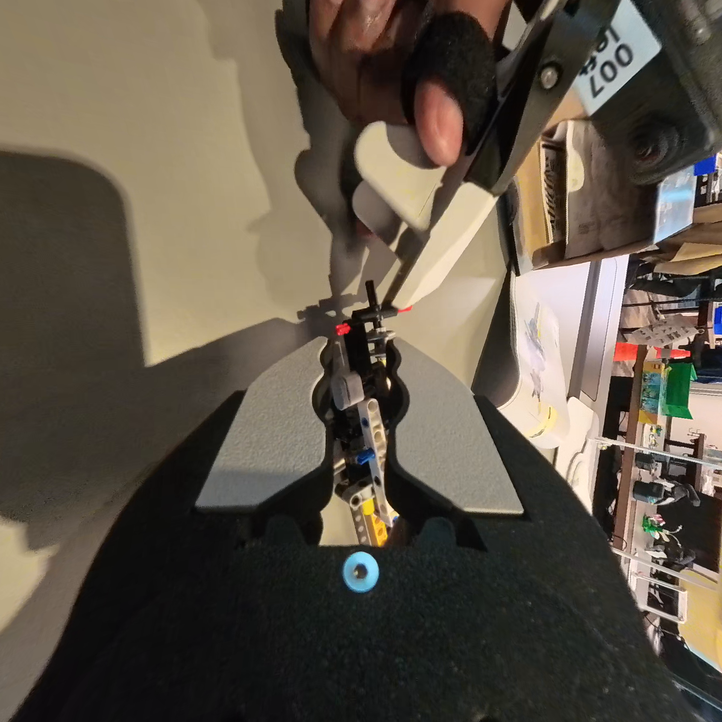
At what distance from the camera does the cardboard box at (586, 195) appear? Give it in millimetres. Around 336 millimetres.
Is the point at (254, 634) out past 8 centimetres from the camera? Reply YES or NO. NO.
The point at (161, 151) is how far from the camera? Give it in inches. Around 4.9 inches.
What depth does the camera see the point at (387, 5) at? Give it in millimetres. Around 119 millimetres.
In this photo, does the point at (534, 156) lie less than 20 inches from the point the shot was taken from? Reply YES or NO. YES.
